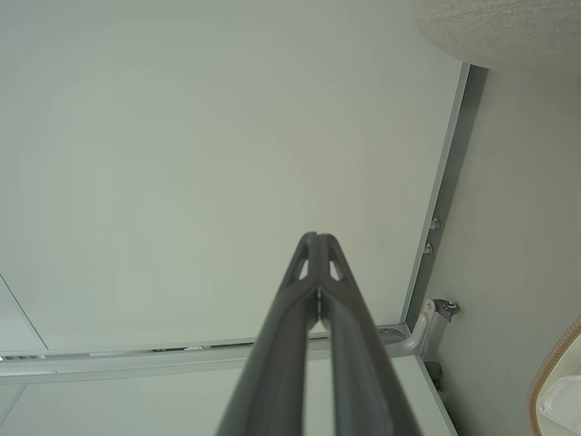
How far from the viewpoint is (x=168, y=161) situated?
683 millimetres

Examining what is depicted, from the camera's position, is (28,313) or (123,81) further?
(28,313)

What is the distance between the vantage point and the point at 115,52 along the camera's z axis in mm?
575

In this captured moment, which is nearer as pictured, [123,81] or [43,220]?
[123,81]

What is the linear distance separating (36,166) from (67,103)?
0.571 feet

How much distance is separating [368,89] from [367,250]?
42.9cm

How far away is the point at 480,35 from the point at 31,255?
1.020m

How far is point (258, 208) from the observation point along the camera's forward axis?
0.758 metres

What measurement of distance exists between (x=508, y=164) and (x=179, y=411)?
38.10 inches

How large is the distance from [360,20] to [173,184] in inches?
20.93

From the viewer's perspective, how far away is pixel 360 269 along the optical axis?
34.17 inches

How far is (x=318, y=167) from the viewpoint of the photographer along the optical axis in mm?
710

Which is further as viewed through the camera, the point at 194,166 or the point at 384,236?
the point at 384,236

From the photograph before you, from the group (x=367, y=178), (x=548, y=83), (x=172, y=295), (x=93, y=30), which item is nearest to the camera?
(x=548, y=83)

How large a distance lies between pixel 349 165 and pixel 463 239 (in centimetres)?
36.6

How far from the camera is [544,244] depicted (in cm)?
50.7

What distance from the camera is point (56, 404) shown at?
30.61 inches

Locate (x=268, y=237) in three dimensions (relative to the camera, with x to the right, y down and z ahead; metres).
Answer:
(-0.058, 0.051, 0.800)

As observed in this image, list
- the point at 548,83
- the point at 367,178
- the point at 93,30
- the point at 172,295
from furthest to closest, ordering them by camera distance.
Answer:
1. the point at 172,295
2. the point at 367,178
3. the point at 93,30
4. the point at 548,83

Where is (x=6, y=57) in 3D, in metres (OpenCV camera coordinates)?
(-0.539, -0.306, 0.563)

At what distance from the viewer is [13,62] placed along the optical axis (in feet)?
1.863

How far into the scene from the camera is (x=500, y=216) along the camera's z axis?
0.618 m

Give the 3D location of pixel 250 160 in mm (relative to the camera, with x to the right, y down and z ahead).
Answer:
(-92, -133, 697)
